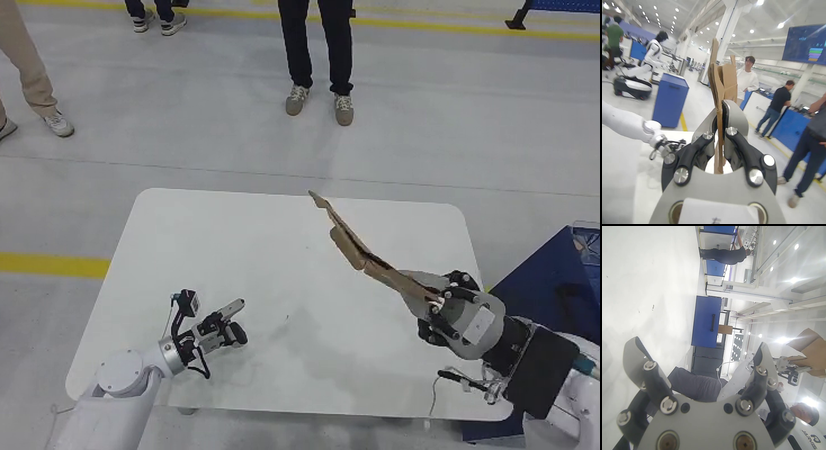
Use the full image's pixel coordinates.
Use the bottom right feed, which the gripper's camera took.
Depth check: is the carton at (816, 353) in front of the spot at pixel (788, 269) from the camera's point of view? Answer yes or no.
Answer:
yes
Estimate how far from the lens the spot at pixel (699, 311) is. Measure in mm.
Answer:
roughly 794 mm
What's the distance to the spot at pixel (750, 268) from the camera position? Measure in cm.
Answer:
roughly 615.2 cm
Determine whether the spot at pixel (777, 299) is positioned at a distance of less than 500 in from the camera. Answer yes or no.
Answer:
yes
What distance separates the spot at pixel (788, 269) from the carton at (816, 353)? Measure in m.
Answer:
roughly 6.662 m
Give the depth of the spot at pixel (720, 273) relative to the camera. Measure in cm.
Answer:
roughly 508.9 cm
